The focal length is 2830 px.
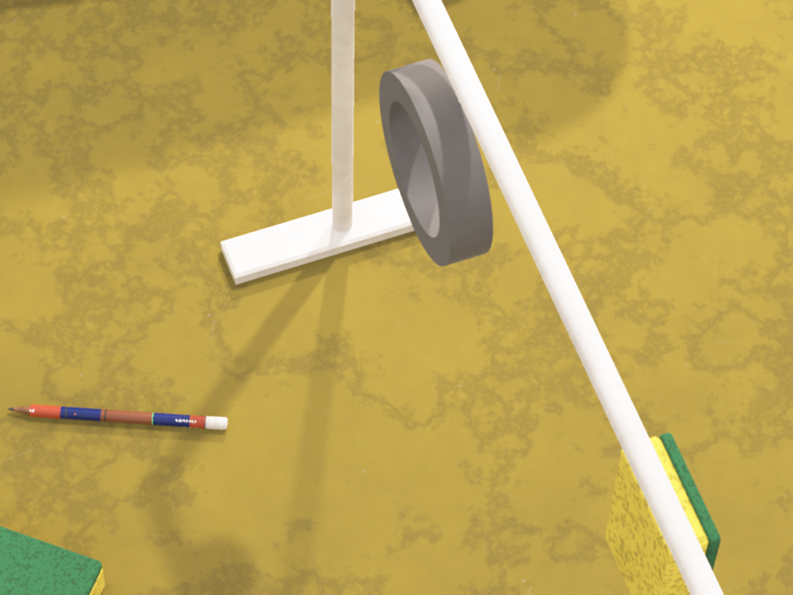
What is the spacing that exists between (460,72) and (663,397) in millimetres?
442

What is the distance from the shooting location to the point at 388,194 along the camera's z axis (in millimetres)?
1889

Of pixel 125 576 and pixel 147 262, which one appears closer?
pixel 125 576

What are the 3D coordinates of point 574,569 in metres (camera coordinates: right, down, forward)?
(0.111, 0.169, 1.759)

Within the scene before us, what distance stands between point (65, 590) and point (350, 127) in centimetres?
33.7

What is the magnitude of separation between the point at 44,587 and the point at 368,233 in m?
0.333

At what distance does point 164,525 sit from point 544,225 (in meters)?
0.466

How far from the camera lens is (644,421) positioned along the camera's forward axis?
1815mm

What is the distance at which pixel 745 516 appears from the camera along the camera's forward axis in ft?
5.842

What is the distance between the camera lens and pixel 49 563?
1.721 metres

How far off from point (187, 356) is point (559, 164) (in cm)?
29.0

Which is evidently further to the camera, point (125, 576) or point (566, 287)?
point (125, 576)

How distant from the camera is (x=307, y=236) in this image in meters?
1.870

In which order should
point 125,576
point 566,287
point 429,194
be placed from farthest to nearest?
1. point 125,576
2. point 429,194
3. point 566,287

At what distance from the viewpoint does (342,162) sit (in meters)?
1.803

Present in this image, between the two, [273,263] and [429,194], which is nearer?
[429,194]

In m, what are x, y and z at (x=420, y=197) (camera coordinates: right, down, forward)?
(0.013, -0.055, 1.547)

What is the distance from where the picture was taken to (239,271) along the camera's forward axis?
1.855 meters

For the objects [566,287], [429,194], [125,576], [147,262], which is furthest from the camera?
[147,262]

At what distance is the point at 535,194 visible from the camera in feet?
6.252

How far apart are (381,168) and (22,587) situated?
39.5 cm

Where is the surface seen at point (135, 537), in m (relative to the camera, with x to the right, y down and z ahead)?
(-0.163, 0.150, 1.765)

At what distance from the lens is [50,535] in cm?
176.5
